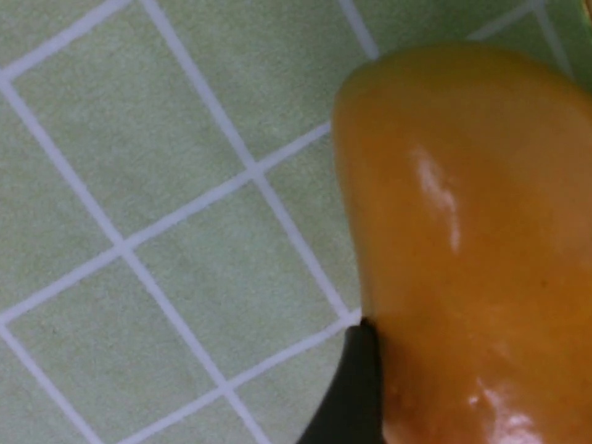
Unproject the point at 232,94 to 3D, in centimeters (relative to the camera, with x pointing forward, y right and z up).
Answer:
(14.3, -1.6, 3.2)

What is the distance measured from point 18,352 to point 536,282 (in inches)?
5.32

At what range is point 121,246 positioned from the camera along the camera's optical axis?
151 mm

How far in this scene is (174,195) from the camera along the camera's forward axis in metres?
0.15

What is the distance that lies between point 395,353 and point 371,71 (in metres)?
0.05

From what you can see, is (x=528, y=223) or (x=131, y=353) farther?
(x=131, y=353)

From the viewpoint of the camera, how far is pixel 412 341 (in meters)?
0.10

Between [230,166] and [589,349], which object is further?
[230,166]

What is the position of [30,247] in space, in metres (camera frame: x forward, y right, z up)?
(0.149, -0.069, -0.007)

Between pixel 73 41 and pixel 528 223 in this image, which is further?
pixel 73 41

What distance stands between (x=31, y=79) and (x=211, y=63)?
0.143 feet

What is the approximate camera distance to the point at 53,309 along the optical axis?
0.505ft

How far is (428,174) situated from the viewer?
0.10m

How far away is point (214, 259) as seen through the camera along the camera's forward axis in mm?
153

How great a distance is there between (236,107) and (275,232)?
1.35 inches

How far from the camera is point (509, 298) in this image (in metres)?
0.09

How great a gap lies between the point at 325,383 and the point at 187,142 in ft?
0.26

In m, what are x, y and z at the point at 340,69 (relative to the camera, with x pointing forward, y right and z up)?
(0.143, 0.011, 0.039)

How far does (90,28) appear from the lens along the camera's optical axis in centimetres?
13.7

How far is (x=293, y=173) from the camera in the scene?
14.9 centimetres
